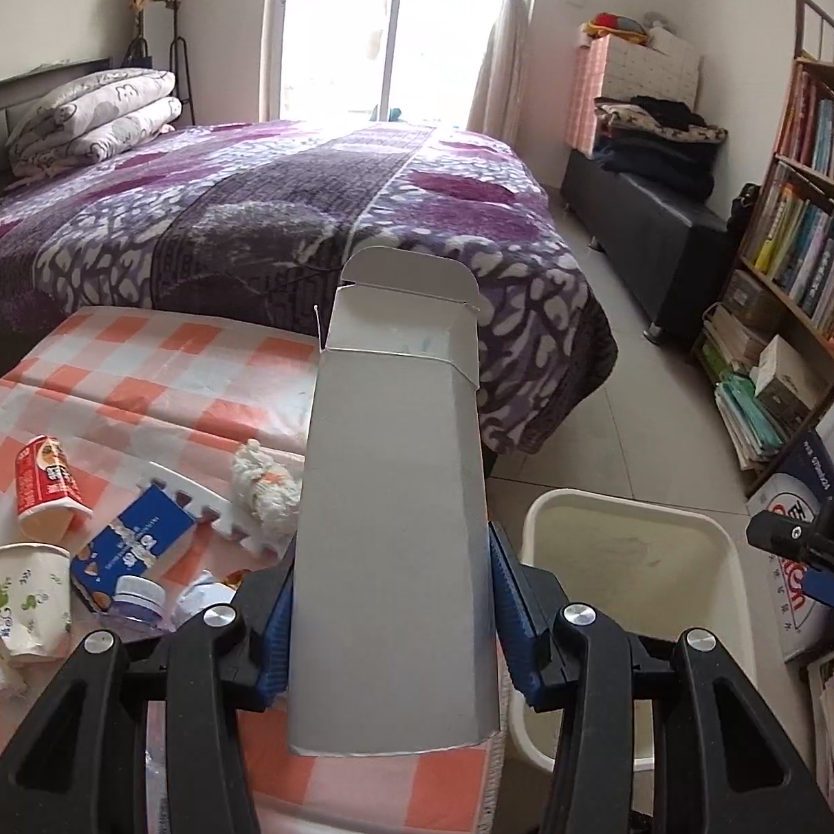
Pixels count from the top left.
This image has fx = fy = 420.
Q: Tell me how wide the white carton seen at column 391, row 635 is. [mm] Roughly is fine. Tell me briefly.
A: My estimate is 47 millimeters.
